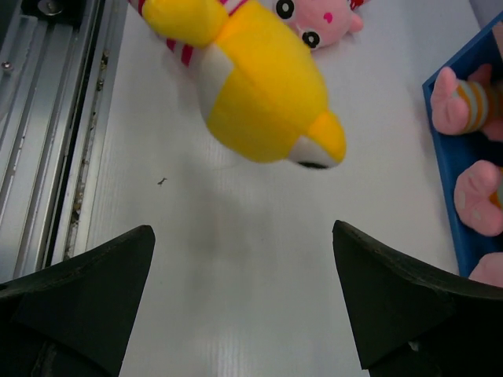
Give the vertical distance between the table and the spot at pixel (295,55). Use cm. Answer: 22.2 cm
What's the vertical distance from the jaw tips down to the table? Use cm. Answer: 20.8 cm
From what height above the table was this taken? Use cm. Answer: 35.1 cm
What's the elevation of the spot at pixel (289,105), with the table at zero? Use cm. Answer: 21.4 cm
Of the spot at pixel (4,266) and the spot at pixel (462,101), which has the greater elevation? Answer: The spot at pixel (462,101)
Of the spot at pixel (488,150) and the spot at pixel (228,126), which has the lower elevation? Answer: The spot at pixel (488,150)
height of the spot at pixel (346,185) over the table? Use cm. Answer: 0.0 cm
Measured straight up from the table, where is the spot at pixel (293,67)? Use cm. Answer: 22.1 cm
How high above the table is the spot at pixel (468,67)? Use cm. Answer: 6.5 cm
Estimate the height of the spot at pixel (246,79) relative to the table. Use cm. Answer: 21.8 cm
